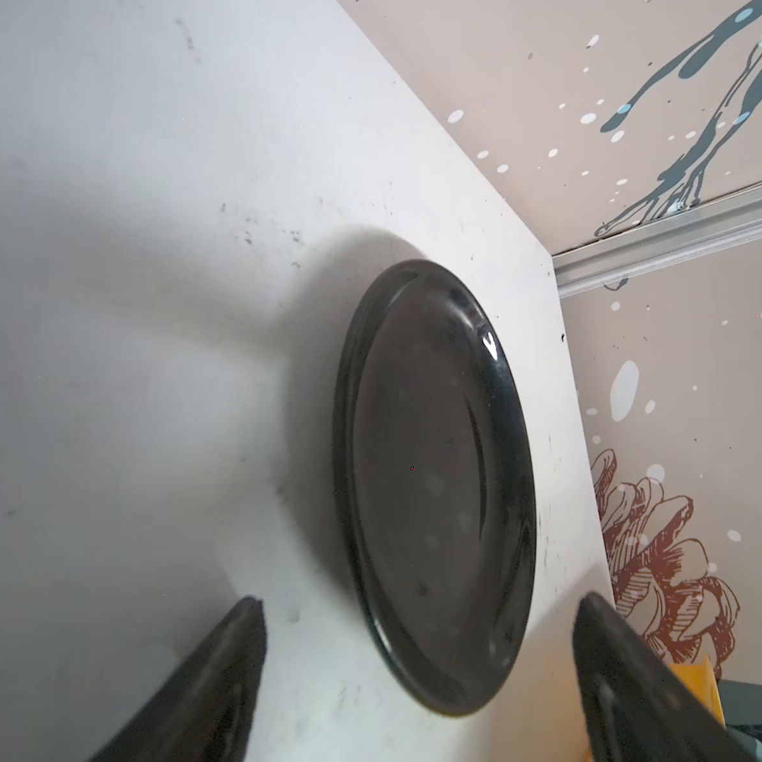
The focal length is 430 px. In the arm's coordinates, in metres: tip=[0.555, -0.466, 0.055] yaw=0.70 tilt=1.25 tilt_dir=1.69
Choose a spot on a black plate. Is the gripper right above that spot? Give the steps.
Black plate: pixel (437, 484)
Spot straight below the gripper: (297, 614)
Offset right in the image: about 0.065 m
Offset up in the image: about 0.041 m
Image right, in the arm's axes = (cos(yaw), sin(yaw)) = (cos(0.70), sin(0.70)) = (0.765, 0.644)
Image up, in the arm's axes = (-sin(yaw), cos(yaw)) = (-0.644, 0.765)
Move = offset right * image right + offset up * image up = 0.065 * (0.765, 0.644) + 0.041 * (-0.644, 0.765) = (0.023, 0.073) m
Target = tip + move = (0.555, -0.466) + (0.023, 0.073) = (0.578, -0.393) m
Distance to move = sqrt(0.023^2 + 0.073^2) = 0.077 m
Lined up (within 0.02 m)? 0.077 >= 0.02, so no
